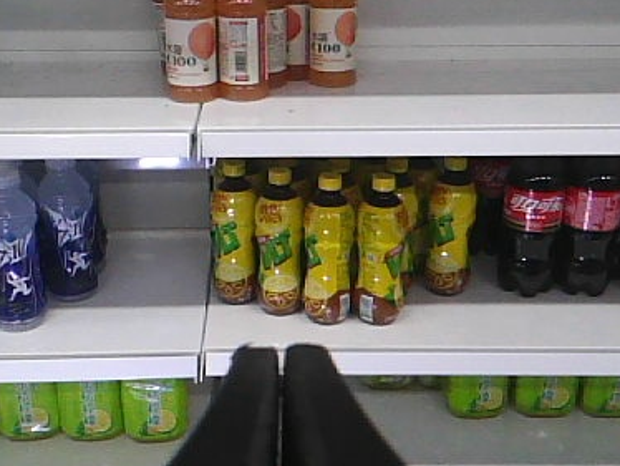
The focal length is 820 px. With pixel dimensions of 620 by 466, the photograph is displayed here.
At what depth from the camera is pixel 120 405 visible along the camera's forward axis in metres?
1.270

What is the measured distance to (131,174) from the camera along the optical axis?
4.317 ft

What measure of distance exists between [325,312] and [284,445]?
39.44 inches

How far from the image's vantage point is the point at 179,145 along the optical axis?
92.4 cm

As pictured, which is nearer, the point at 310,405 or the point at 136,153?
the point at 310,405

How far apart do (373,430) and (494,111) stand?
942mm

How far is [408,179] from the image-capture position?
1.095 metres

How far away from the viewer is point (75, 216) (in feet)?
3.673

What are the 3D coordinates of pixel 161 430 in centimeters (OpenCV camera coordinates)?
(-22.8, 30.2, 126.5)

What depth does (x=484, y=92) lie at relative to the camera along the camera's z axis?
107.6 cm

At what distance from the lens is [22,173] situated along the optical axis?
1057 mm

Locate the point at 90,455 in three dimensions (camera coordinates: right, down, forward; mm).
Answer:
(-331, 335, 1244)

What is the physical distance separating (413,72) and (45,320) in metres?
0.615

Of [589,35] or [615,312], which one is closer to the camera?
[615,312]

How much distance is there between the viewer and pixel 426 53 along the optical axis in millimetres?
1239

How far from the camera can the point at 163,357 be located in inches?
41.20

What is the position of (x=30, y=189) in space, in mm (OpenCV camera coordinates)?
(-372, -57, 1082)

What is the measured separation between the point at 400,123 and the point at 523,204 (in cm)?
27.1

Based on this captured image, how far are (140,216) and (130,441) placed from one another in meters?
0.357

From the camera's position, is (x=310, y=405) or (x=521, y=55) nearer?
(x=310, y=405)

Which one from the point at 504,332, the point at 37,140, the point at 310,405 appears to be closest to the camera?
the point at 310,405

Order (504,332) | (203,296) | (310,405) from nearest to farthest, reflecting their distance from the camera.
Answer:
(310,405) → (504,332) → (203,296)

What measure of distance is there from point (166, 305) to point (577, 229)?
0.578 metres
